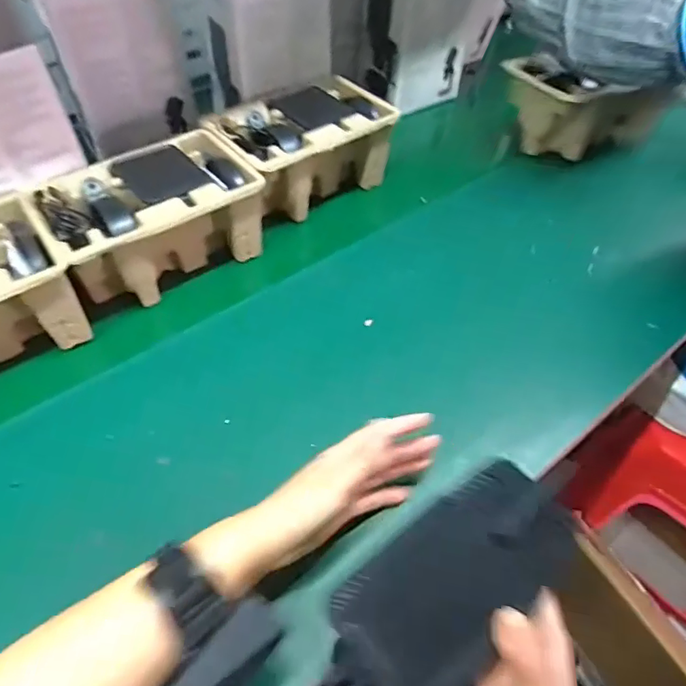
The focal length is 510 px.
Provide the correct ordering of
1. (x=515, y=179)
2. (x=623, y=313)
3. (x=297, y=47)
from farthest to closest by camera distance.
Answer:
(x=515, y=179) > (x=297, y=47) > (x=623, y=313)

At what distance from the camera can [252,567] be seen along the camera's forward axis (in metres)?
0.326

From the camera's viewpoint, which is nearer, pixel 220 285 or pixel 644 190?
pixel 220 285

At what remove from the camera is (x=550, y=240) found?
681 mm

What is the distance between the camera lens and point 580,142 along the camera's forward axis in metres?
0.759

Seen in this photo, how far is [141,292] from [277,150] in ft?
0.746

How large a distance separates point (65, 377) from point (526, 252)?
56.9cm

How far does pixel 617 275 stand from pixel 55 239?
63.3 centimetres

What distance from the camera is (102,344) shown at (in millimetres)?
553

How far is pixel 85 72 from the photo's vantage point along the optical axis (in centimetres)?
64.9

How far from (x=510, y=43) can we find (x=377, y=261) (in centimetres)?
87.8

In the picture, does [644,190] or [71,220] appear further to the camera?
[644,190]

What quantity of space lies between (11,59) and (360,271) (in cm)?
40.7

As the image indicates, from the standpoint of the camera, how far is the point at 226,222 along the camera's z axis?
0.583 metres

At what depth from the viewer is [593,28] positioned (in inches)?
24.87

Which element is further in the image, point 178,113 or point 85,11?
point 178,113

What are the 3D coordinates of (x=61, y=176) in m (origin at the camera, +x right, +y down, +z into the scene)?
(-0.308, -0.182, 0.557)

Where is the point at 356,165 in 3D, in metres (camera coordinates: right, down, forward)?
(0.019, -0.259, 0.740)

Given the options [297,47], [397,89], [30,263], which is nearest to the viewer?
[30,263]

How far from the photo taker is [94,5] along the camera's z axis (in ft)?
1.983

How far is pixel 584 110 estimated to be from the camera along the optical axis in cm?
72.4

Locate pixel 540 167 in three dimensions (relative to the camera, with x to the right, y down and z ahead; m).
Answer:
(0.298, -0.266, 0.769)

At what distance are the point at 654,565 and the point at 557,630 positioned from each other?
3.472ft
